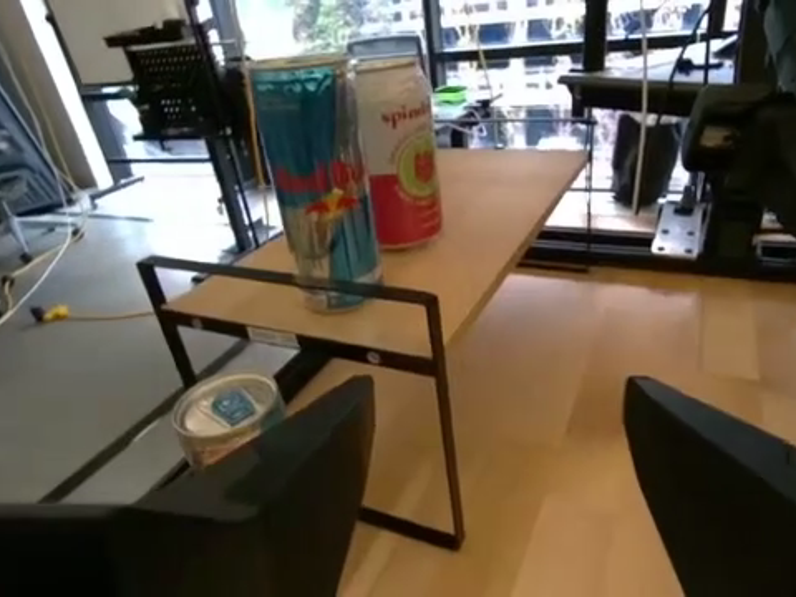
Q: How far to the side of the end effector does the can at pixel (300, 85) lie in cm? Reply in plain English.
A: The left/right displacement of the can at pixel (300, 85) relative to the tool tip is 7.9 cm left.
Q: would 8 cm of forward travel leave the gripper short of the can at pixel (300, 85)
Answer yes or no.
A: Yes.
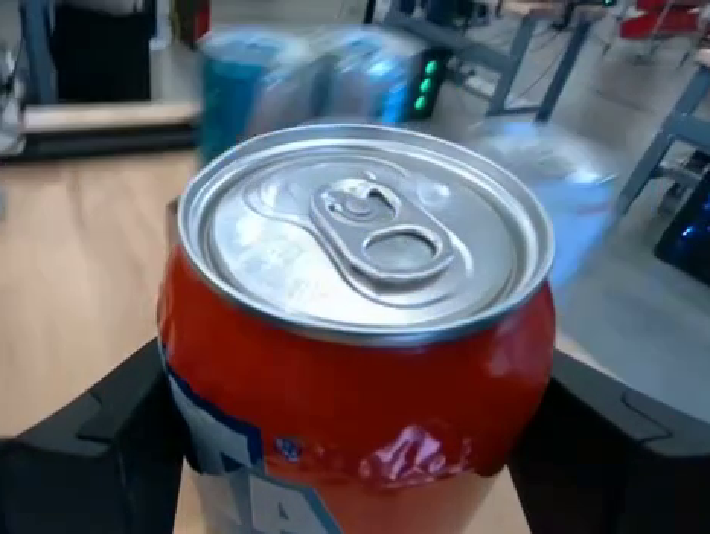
Q: How far to the side of the end effector does the silver can at pixel (561, 162) lie in cm? Reply in plain English.
A: The left/right displacement of the silver can at pixel (561, 162) relative to the tool tip is 9.3 cm right.
Q: would 4.2 cm of forward travel leave the gripper short of the silver can at pixel (561, 162)
Answer yes or no.
A: Yes.
